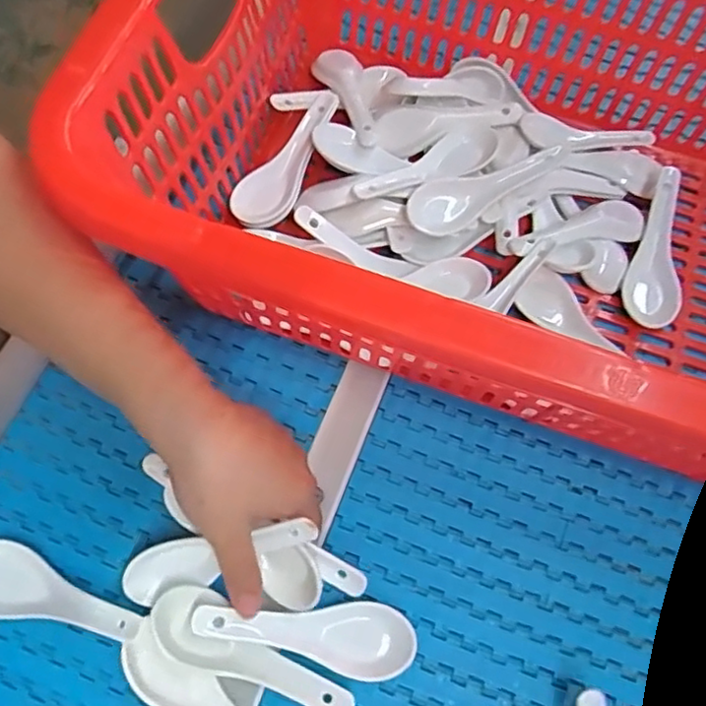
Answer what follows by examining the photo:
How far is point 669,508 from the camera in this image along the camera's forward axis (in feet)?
1.385

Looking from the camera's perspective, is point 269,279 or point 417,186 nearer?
point 269,279

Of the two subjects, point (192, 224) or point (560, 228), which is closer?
point (192, 224)

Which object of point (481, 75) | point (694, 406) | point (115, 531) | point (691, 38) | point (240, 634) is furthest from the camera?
point (481, 75)

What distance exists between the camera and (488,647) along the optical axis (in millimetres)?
384

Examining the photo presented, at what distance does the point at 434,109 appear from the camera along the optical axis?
49.7 cm

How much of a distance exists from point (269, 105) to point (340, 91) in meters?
0.060

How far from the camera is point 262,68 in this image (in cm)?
46.2

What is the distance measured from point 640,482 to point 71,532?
370 mm

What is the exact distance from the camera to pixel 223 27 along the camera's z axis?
39.6 cm

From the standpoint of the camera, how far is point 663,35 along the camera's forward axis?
46.8 cm

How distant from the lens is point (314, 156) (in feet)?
1.619

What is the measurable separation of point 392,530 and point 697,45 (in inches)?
16.24

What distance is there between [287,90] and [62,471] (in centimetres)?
32.8

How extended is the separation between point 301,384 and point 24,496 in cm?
19.0

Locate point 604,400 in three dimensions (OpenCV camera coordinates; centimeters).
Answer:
(10.5, 2.0, 26.5)

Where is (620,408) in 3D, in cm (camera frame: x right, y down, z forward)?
(11.2, 2.3, 26.6)

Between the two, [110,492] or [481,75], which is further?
[481,75]

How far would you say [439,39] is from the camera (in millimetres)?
550

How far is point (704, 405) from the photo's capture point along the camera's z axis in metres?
0.262

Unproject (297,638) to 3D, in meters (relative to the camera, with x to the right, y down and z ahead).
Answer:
(-0.032, 0.165, 0.369)

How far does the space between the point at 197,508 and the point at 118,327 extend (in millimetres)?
100

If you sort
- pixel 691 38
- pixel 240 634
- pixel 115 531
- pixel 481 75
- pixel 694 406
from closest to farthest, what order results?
pixel 694 406, pixel 240 634, pixel 115 531, pixel 691 38, pixel 481 75
